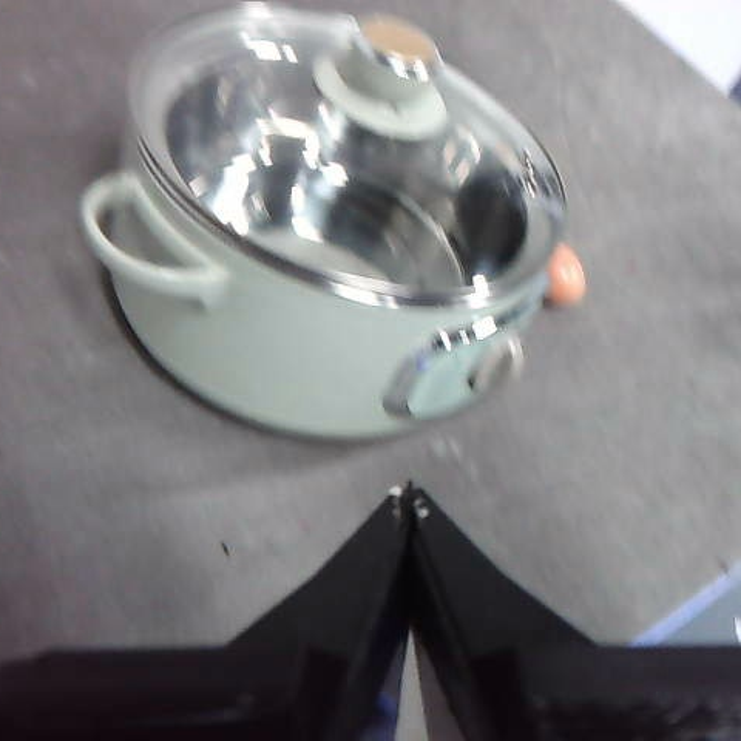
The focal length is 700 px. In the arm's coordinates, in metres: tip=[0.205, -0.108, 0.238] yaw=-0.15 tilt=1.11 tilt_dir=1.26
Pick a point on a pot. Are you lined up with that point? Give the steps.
Pot: pixel (287, 332)
Spot straight below the gripper: below the image
Gap right in the image ≈ -0.019 m
Gap up in the image ≈ 0.160 m
Image right, in the arm's axes = (cos(yaw), sin(yaw)) = (cos(-0.15), sin(-0.15)) = (0.989, -0.149)
Image up, in the arm's axes = (-sin(yaw), cos(yaw)) = (0.149, 0.989)
Move = gap right × image right + gap up × image up = -0.019 × (0.989, -0.149) + 0.160 × (0.149, 0.989) = (0.005, 0.161) m
New position = tip + move = (0.205, -0.108) + (0.005, 0.161) = (0.210, 0.053) m
Distance to move = √(0.005² + 0.161²) = 0.161 m
Lined up (within 0.02 m)? 0.161 ≥ 0.02, so no
